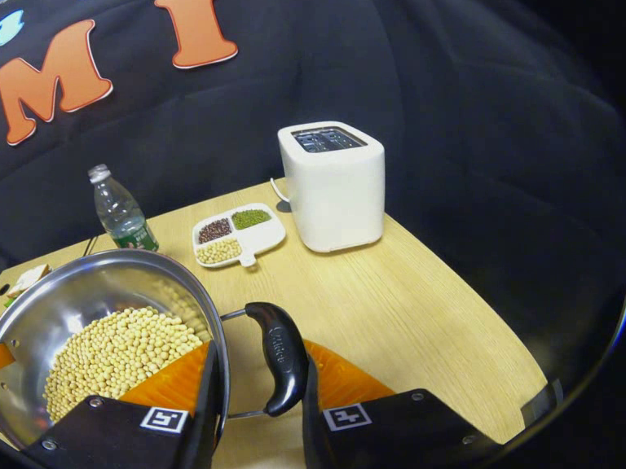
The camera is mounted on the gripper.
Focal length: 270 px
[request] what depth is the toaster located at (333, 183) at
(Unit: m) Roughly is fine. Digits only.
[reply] 0.32
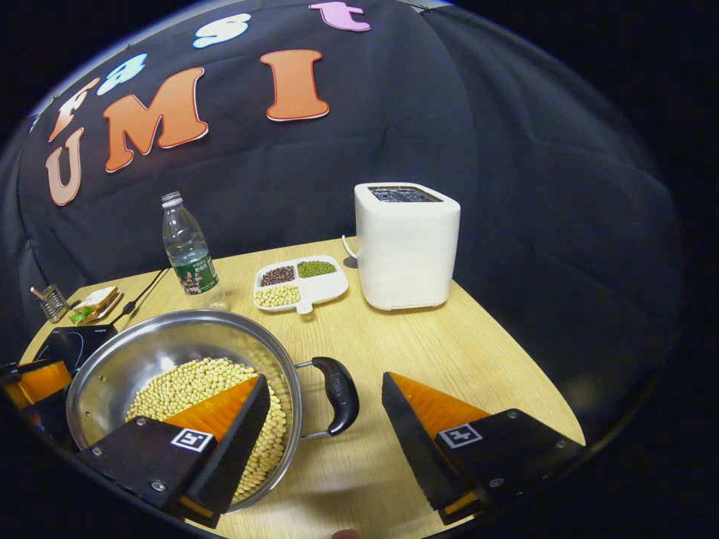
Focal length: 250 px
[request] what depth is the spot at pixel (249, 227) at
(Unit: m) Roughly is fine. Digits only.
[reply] 0.62
